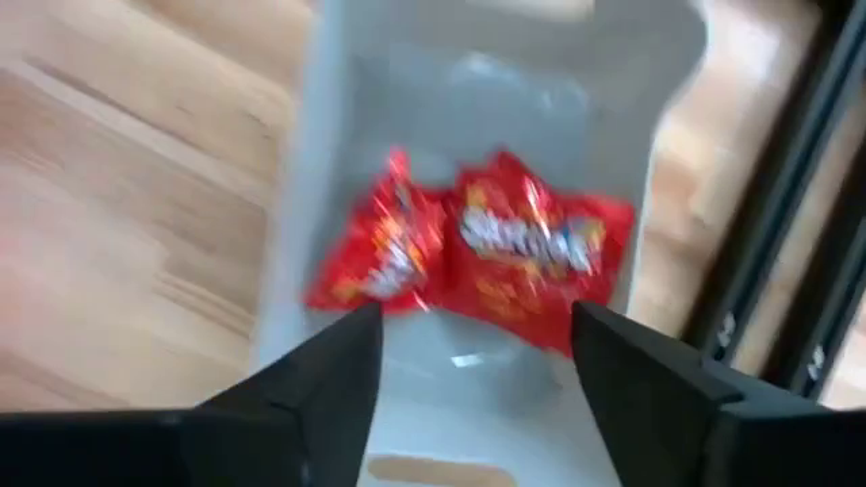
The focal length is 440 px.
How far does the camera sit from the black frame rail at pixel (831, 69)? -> About 0.24 metres
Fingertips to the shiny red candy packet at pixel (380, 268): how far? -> About 0.06 metres
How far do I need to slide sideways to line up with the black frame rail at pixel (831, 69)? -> 0.20 metres to the right
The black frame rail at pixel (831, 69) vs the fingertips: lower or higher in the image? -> Higher
